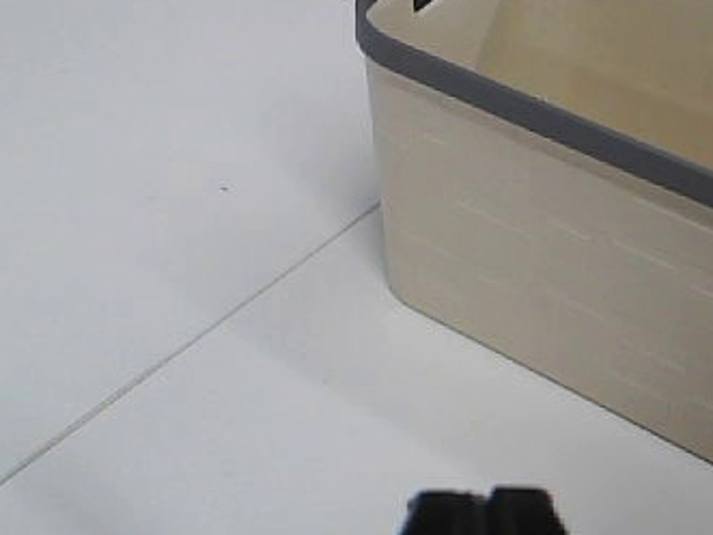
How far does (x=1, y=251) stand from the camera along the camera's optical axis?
0.76m

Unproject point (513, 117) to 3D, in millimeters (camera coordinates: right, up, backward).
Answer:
(79, 75, -531)

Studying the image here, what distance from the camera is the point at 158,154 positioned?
83.4cm

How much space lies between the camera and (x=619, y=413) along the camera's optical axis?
632 millimetres

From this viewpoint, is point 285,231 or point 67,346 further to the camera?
point 285,231

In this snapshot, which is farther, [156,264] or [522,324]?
[156,264]

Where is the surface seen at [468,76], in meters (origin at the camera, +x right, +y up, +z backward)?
(0.057, 0.096, -0.535)

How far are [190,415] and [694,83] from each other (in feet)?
1.33

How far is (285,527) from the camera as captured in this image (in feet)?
1.94

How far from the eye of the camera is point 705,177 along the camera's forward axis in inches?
18.81

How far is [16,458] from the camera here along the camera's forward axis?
632 mm

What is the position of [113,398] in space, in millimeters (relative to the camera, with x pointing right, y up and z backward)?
(-145, -79, -663)

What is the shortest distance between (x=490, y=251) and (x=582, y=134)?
12.2 cm

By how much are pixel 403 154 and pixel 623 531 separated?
246 mm

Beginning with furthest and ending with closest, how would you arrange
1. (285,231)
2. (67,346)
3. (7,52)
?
(7,52) → (285,231) → (67,346)

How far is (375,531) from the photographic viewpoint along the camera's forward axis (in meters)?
0.59

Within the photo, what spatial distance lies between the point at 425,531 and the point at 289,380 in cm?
56.5

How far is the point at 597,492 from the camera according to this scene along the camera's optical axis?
59.7cm

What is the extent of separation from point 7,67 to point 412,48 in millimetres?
485

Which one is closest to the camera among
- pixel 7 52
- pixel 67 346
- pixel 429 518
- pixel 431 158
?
pixel 429 518

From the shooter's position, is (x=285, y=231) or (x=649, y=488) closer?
(x=649, y=488)

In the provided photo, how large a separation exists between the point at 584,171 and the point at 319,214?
29.1 cm

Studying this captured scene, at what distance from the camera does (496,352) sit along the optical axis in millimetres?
674
